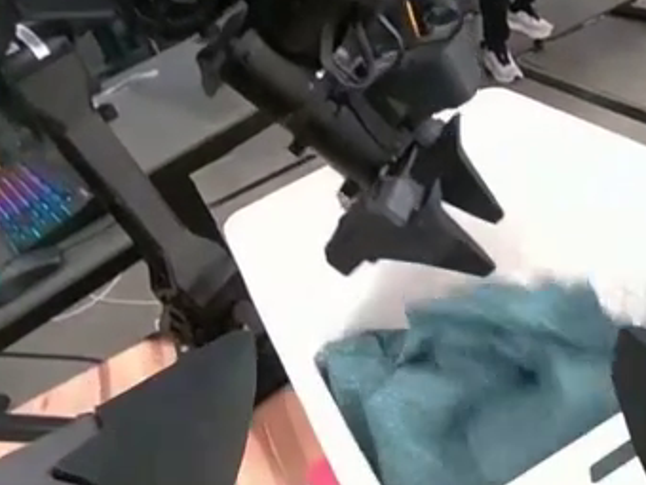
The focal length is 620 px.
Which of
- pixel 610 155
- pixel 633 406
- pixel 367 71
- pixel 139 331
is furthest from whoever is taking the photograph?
pixel 139 331

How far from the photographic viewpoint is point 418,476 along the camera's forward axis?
47.2 centimetres

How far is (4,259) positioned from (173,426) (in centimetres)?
114.6

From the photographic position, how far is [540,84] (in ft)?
9.78

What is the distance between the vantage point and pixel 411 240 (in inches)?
14.58

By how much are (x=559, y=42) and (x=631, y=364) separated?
11.810 ft

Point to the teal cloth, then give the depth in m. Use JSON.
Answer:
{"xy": [479, 381], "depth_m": 0.502}

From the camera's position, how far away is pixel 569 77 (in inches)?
115.08

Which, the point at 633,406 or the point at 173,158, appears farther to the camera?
the point at 173,158

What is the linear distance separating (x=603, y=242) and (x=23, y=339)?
852 millimetres

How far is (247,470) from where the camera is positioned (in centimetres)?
61.0

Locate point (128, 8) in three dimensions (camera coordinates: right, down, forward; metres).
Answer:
(-0.111, -0.135, 0.366)

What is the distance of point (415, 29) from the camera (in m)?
0.33

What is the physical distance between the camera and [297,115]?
1.179 ft

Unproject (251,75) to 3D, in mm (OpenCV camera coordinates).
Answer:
(-39, -94, 352)

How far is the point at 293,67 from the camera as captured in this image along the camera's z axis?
34.9 cm

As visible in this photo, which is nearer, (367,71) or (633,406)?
(633,406)

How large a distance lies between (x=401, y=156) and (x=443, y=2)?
0.09 meters
